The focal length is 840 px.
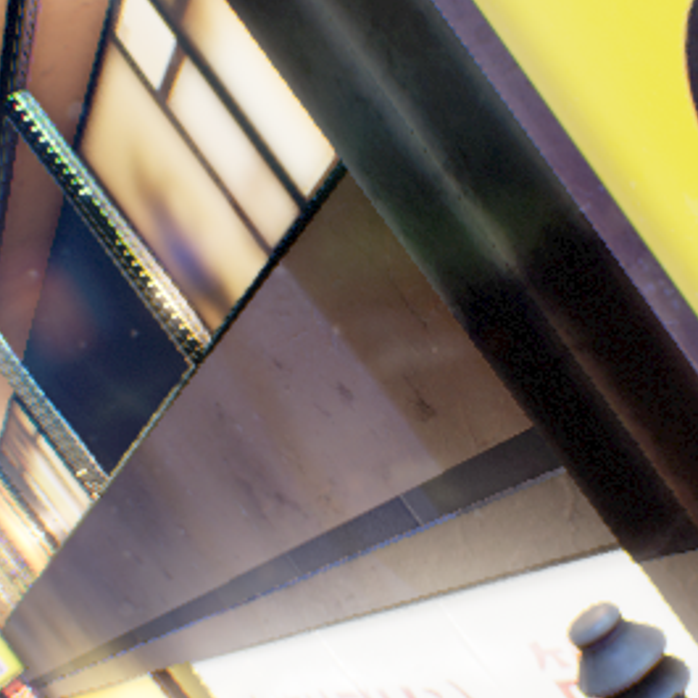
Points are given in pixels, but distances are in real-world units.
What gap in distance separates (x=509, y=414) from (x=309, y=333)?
0.89 metres

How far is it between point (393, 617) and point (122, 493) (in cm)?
237

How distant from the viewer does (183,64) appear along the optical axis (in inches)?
156

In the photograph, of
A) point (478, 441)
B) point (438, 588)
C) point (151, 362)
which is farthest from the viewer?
point (151, 362)

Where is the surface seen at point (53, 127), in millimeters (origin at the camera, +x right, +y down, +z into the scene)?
(-1572, -1171, 4836)

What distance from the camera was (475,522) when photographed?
293 cm

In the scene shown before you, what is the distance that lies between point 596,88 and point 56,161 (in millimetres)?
3531

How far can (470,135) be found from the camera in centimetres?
108

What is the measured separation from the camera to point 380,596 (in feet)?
12.2

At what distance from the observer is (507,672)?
11.4ft

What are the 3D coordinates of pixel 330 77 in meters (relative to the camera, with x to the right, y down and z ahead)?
(-0.02, -0.37, 1.21)

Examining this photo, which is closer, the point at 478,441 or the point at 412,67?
the point at 412,67

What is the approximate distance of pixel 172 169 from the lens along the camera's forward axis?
4.46 metres

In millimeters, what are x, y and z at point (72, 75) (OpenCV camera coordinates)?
(-1366, -1351, 4505)

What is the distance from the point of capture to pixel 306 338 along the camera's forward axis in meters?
3.14

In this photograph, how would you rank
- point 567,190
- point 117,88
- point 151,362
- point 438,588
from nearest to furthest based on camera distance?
point 567,190, point 438,588, point 117,88, point 151,362

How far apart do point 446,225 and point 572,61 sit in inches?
10.4

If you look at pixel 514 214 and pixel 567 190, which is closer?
pixel 567 190

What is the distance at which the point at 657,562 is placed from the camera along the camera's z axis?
2367 mm

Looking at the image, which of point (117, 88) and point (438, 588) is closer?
point (438, 588)

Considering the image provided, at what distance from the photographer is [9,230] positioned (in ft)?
18.3

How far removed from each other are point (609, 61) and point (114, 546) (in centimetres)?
596

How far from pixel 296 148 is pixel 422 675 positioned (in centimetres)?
257
